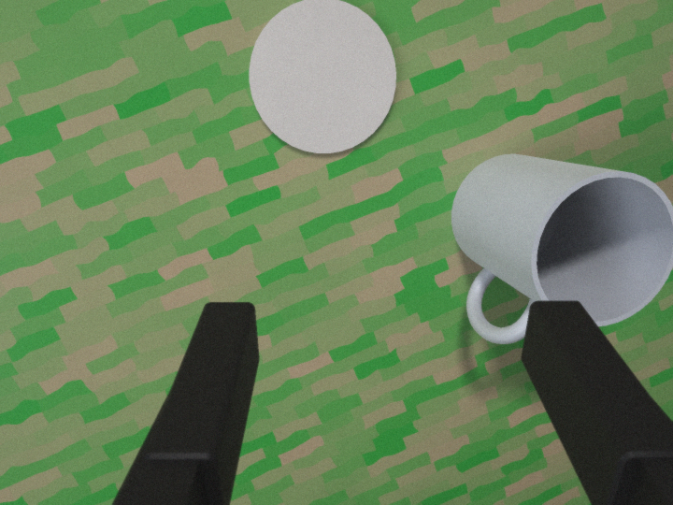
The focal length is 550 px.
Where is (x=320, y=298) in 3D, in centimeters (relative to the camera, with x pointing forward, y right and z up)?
(39.4, -1.2, -3.3)

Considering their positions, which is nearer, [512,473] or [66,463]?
[66,463]

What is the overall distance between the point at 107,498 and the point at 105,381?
0.094 meters

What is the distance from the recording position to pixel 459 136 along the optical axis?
1.251 feet

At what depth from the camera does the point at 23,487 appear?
1.291ft

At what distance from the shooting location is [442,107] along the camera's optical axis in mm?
374

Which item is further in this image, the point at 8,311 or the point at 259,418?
the point at 259,418

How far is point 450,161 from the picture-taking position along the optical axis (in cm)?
38.5

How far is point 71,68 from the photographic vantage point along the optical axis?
1.091 feet

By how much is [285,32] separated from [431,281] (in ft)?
0.644

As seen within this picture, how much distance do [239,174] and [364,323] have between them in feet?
0.454

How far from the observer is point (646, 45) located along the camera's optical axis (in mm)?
387

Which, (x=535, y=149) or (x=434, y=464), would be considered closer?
(x=535, y=149)

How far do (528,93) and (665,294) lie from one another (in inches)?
7.92

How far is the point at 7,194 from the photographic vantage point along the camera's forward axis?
1.129 feet

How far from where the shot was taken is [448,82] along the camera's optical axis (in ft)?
1.217

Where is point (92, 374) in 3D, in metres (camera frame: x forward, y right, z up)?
(0.381, -0.168, -0.084)
